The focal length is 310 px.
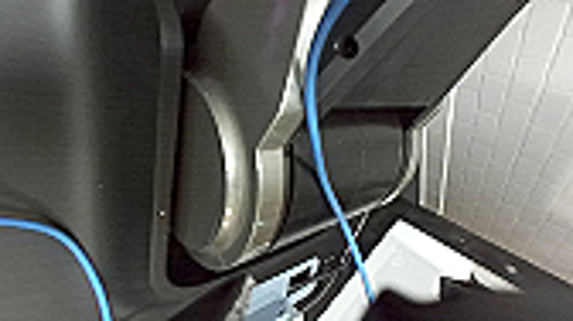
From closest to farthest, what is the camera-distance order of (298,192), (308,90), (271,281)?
(308,90) < (298,192) < (271,281)

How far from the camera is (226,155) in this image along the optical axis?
145mm

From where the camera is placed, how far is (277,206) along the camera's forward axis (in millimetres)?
153

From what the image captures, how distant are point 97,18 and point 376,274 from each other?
2.625 feet

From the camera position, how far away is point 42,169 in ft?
0.520

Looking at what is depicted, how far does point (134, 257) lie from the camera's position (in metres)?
0.193

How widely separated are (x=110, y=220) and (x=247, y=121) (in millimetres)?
110

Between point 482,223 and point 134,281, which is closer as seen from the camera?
point 134,281

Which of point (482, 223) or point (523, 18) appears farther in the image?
point (482, 223)

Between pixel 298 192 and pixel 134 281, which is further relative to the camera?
pixel 134 281

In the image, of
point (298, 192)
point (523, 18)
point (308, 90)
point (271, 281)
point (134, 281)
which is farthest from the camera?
point (523, 18)

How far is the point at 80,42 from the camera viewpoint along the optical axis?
0.493ft

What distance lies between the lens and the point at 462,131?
1176mm

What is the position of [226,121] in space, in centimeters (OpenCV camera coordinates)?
(-2.6, -2.3, 14.6)

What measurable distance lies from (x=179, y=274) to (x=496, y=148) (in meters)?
1.259

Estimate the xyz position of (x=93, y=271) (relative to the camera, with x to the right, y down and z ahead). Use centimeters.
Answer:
(-11.7, 6.3, 18.8)

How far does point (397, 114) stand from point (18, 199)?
0.772 feet

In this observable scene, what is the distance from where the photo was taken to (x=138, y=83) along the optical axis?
155mm

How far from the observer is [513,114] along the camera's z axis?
3.264 ft

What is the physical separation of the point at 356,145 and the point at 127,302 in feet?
0.614

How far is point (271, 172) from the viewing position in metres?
0.145

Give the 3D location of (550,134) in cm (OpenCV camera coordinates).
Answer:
(84.7, -10.9, 95.9)

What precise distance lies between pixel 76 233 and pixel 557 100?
3.888 ft
